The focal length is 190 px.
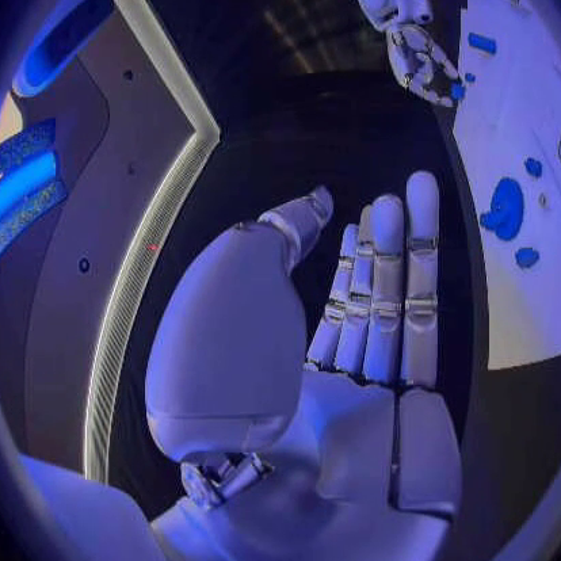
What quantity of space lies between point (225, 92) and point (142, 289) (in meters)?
1.64

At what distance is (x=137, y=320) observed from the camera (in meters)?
1.18

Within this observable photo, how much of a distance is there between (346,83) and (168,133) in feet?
5.23

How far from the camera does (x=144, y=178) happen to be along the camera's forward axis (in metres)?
1.21

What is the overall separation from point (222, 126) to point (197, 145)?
1.190ft

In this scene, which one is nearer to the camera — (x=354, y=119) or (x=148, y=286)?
(x=354, y=119)

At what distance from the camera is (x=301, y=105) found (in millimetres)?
1179

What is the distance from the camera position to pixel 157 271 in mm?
1276

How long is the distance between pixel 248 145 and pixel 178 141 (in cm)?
78.6

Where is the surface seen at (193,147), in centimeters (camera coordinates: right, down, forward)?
(-91.1, -105.7, 155.0)

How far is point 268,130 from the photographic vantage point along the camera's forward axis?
1.26m

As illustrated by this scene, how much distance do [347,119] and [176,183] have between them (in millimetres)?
1461

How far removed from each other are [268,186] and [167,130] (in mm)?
1239

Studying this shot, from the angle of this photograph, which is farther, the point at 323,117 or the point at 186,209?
the point at 186,209

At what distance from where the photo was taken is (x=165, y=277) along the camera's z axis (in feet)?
3.96

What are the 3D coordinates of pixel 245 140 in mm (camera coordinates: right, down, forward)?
(-316, -958, 1382)

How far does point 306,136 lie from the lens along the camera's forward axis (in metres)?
1.04

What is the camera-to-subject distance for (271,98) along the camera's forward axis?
1293mm

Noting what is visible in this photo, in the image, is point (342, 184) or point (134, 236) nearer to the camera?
point (342, 184)

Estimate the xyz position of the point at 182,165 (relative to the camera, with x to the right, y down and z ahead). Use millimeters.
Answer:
(-948, -842, 1466)

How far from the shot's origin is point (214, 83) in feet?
4.49
